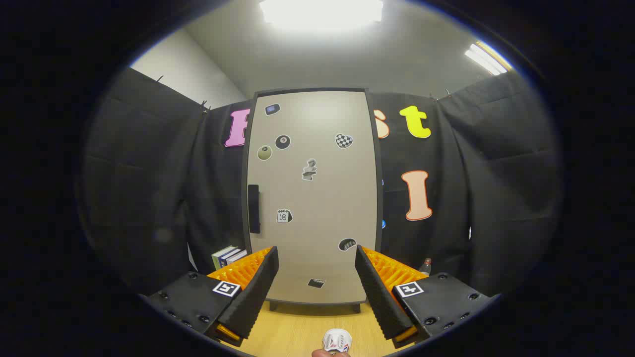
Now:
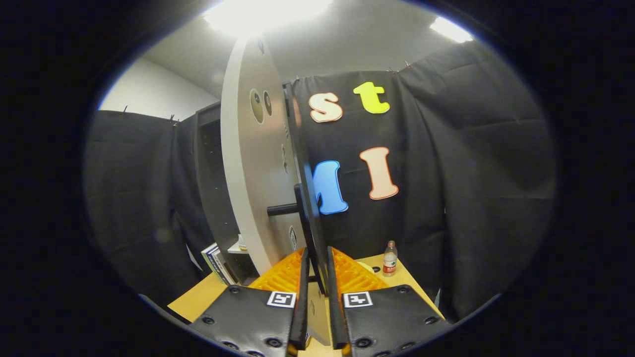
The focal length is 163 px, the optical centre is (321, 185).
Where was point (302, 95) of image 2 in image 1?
hidden
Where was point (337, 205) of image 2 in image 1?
hidden
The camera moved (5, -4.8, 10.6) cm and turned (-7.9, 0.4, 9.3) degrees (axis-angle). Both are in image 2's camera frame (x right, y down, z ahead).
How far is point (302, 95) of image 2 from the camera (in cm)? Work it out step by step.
Match in image 1: hidden, so can't triangulate
Depth ≈ 78.8 cm
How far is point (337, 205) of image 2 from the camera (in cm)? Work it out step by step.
Match in image 1: hidden, so can't triangulate
Depth ≈ 80.7 cm
